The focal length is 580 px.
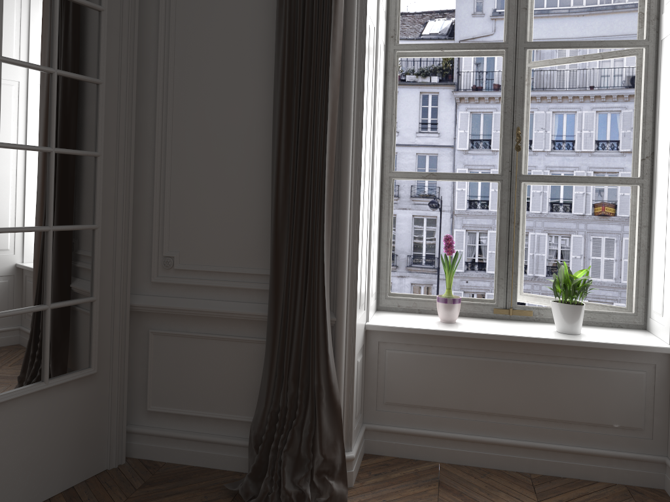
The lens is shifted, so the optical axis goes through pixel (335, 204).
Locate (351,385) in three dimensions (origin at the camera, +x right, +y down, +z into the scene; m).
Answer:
(0.08, 0.85, 2.71)

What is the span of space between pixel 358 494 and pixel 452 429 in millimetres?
630

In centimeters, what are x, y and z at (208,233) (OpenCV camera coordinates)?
(-62, 15, 285)

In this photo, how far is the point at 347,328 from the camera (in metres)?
2.69

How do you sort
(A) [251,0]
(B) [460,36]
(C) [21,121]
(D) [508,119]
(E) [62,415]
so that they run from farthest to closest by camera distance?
(B) [460,36] > (D) [508,119] > (A) [251,0] > (E) [62,415] > (C) [21,121]

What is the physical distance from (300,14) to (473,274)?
13.4 ft

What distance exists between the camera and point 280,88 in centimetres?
266

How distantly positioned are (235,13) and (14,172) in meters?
1.24

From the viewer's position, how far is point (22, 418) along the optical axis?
2.37 metres

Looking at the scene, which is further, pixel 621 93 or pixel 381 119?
pixel 621 93

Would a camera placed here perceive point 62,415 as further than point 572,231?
No

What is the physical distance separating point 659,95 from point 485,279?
3319mm

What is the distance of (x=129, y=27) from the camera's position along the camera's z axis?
2.77 metres

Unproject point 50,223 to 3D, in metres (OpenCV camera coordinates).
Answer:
(-1.20, 0.08, 2.44)

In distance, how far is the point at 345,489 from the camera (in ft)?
8.24

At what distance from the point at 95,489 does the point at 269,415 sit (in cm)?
83

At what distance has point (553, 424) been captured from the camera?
9.45 ft

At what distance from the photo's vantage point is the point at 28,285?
2.38 meters

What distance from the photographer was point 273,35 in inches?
110

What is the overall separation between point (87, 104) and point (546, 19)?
4853 mm

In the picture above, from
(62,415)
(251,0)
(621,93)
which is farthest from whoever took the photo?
(621,93)

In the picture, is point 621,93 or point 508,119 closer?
point 508,119

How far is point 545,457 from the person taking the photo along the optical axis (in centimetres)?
287
